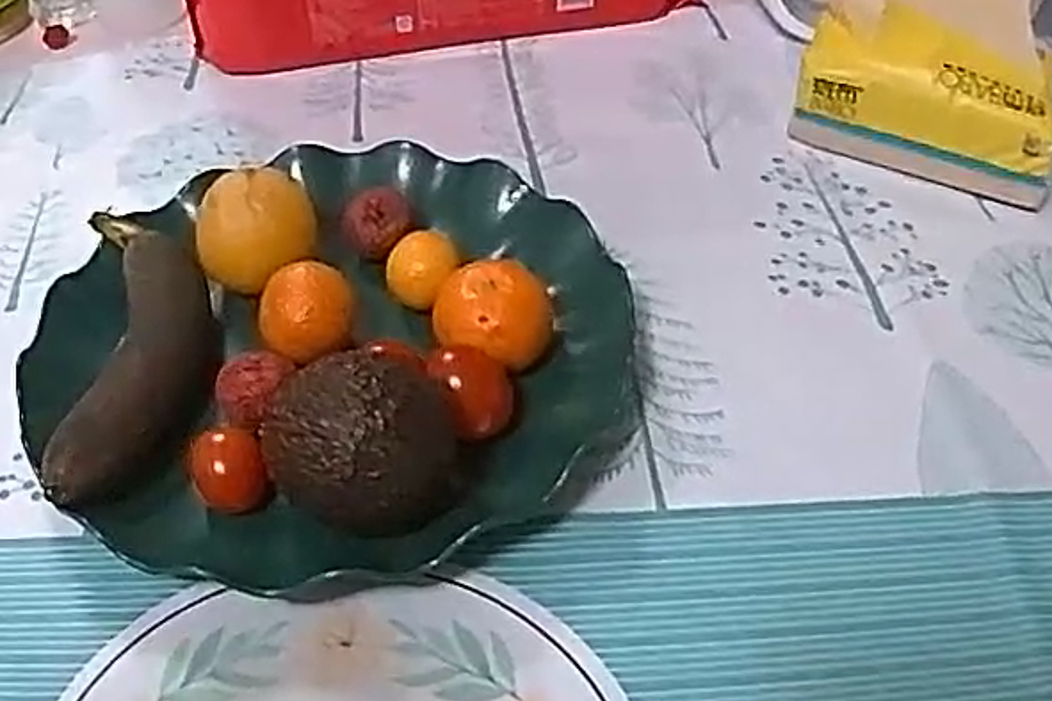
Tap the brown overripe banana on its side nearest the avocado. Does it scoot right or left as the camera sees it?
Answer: left
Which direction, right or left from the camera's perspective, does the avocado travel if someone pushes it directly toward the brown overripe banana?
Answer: left
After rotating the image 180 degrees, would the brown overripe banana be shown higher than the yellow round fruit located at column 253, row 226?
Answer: yes
